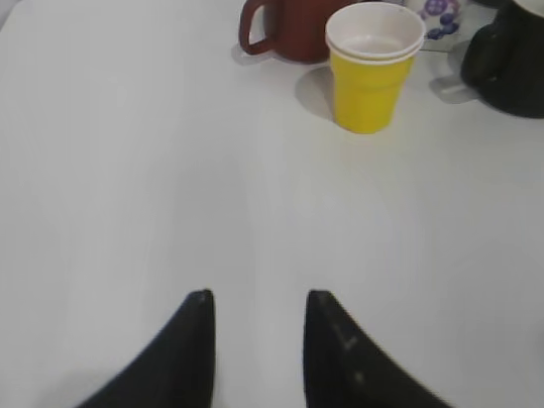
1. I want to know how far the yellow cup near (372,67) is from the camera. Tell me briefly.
Measured from the camera, the yellow cup near (372,67) is 36.3 cm away.
